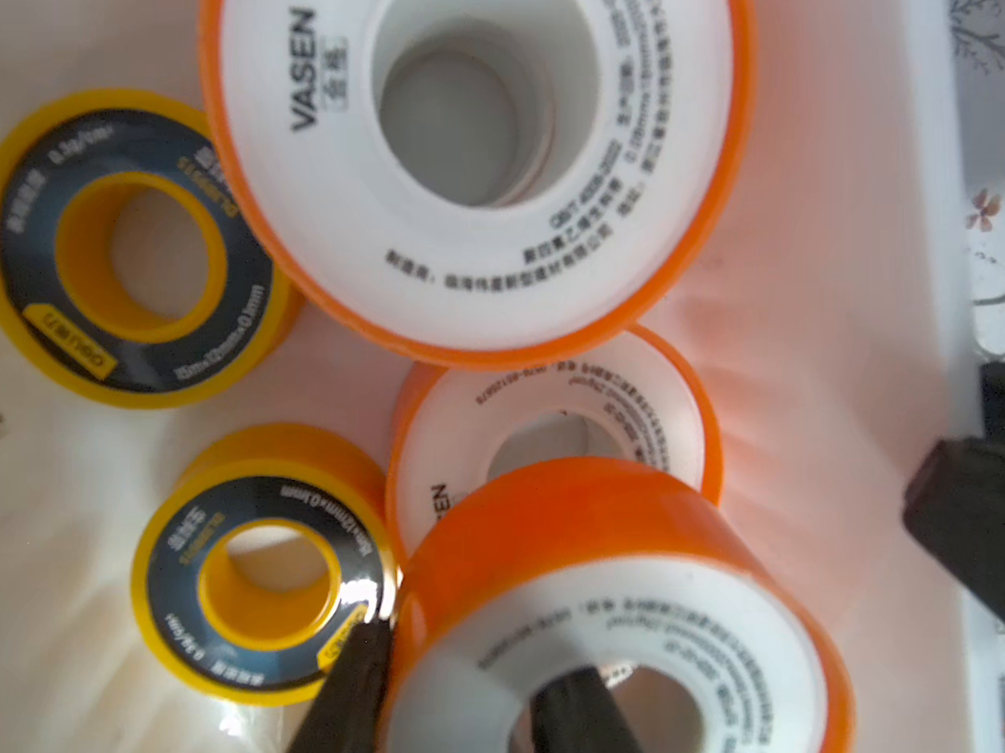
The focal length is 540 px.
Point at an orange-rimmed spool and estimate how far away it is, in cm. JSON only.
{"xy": [510, 279], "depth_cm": 6.9}
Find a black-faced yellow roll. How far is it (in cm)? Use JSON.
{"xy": [105, 145], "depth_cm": 9.6}
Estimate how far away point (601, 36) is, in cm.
6.5
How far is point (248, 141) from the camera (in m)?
0.063
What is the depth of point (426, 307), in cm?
6.8
